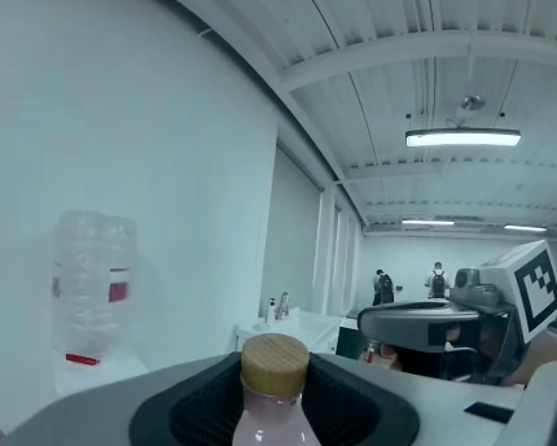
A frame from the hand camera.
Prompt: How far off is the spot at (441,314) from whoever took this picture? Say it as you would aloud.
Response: Twelve centimetres.

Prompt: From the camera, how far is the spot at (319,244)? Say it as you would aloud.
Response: Two hundred ninety-eight centimetres.

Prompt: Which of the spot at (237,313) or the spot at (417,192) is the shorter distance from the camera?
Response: The spot at (237,313).

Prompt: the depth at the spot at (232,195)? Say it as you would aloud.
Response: One hundred twenty-five centimetres.

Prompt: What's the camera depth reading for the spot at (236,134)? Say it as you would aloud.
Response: One hundred thirty-two centimetres.

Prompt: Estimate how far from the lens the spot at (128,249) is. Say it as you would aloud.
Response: Fifty-three centimetres.

